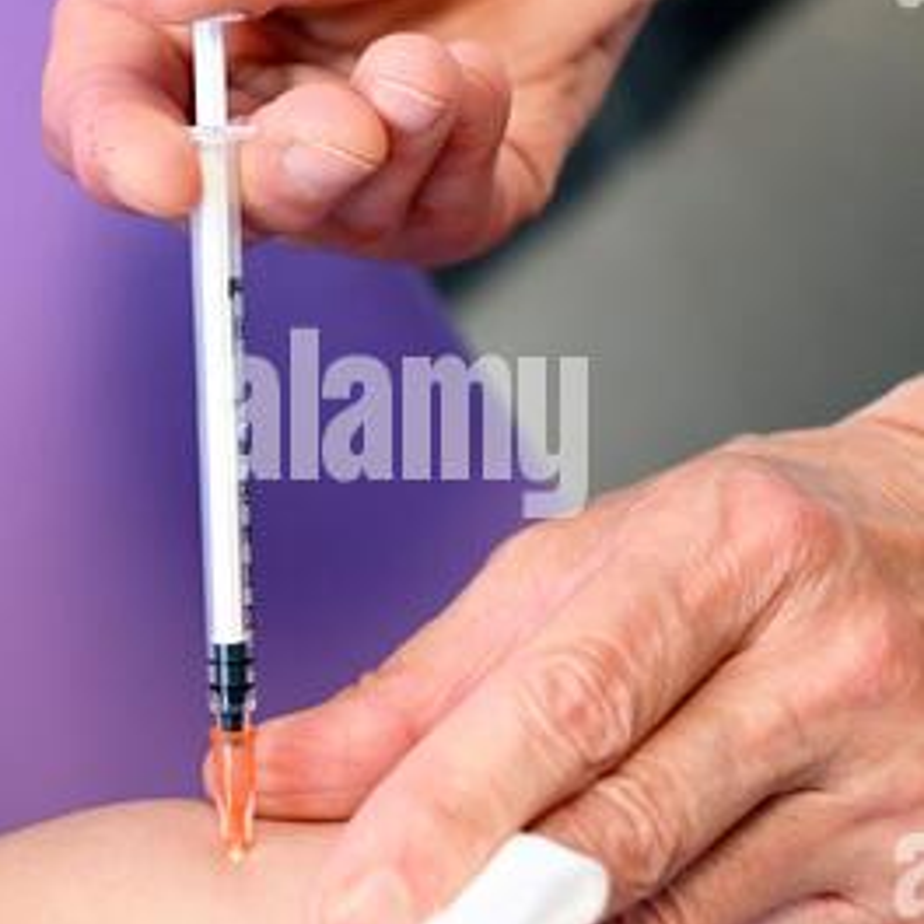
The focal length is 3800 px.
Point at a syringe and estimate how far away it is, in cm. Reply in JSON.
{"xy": [222, 442], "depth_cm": 54.9}
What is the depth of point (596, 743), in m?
0.50
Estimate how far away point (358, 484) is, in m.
0.73
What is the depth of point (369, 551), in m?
0.73
